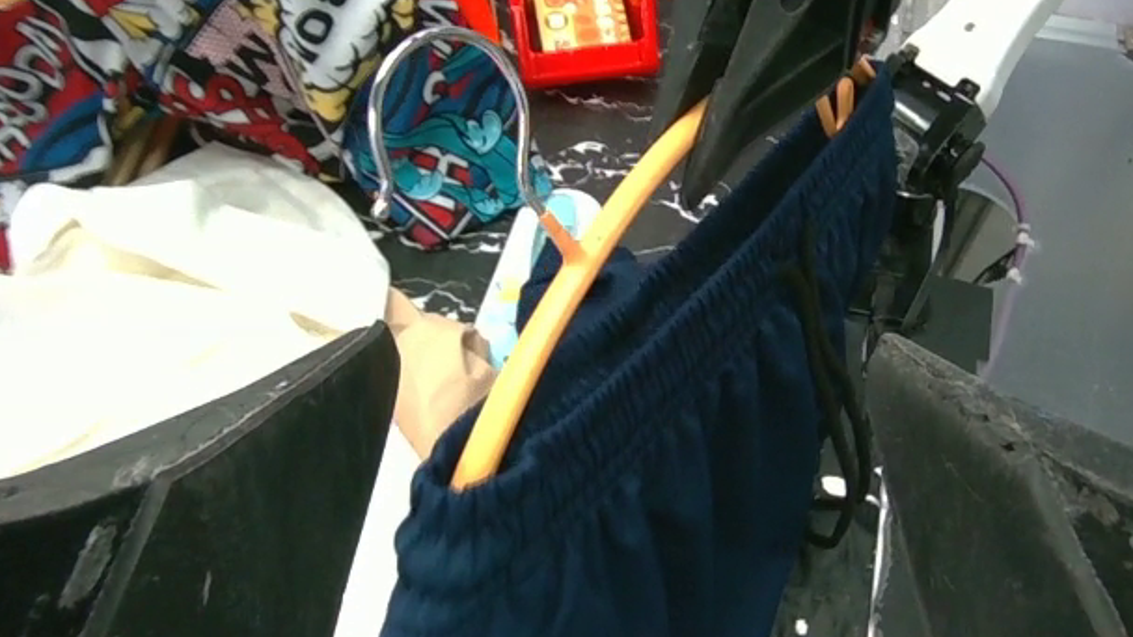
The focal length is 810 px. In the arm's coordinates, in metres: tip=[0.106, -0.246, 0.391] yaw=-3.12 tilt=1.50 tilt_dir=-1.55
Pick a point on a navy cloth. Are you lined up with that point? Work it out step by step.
Navy cloth: at (595, 570)
Going straight down, the gripper lands at: (626, 530)
Offset right in the image ≈ -0.009 m
Offset up in the image ≈ -0.012 m
Image right, in the arm's axes = (cos(yaw), sin(yaw)) = (cos(-3.12), sin(-3.12)) = (-1.000, -0.022)
Image up, in the arm's axes = (-sin(yaw), cos(yaw)) = (0.022, -1.000)
Move = offset right · image right + offset up · image up = -0.009 · (-1.000, -0.022) + (-0.012) · (0.022, -1.000) = (0.009, 0.012) m
Target = tip + move = (0.106, -0.246) + (0.009, 0.012) = (0.115, -0.234) m
Length of the move = √(0.009² + 0.012²) = 0.015 m
Lined up (within 0.02 m)? 0.015 < 0.02, so yes
